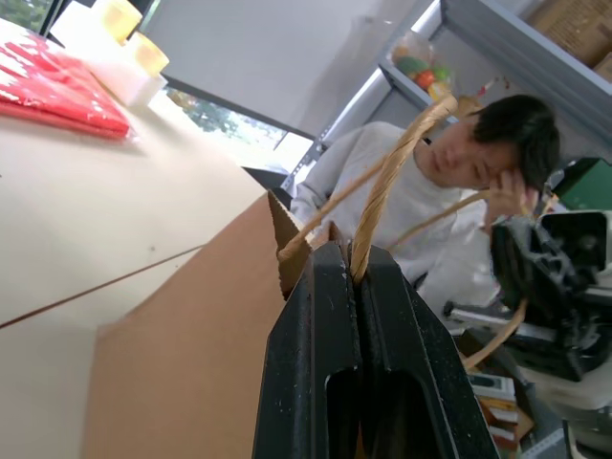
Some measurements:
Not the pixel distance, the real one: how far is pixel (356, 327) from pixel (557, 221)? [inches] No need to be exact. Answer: 10 in
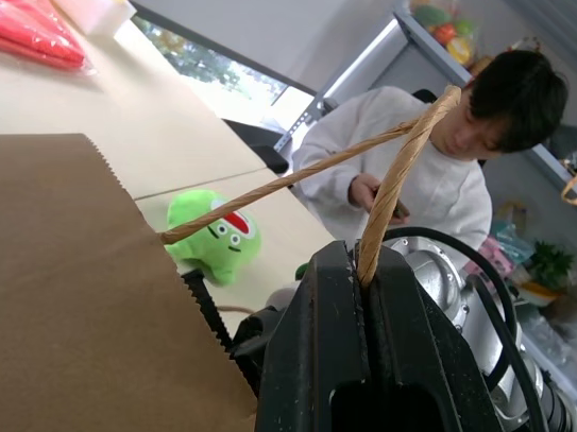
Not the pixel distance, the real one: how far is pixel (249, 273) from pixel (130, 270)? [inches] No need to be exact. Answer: 13 in
